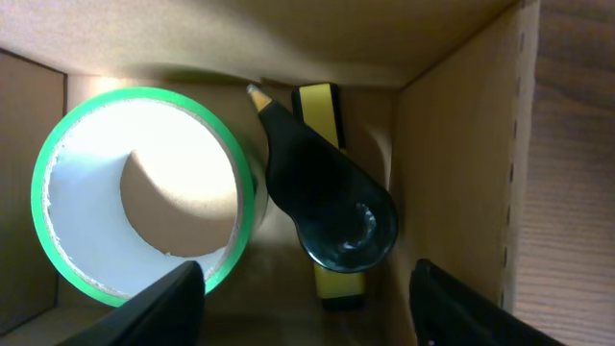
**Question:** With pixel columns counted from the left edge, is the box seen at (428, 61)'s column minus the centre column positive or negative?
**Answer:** positive

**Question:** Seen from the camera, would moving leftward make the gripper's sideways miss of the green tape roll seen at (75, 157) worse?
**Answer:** no

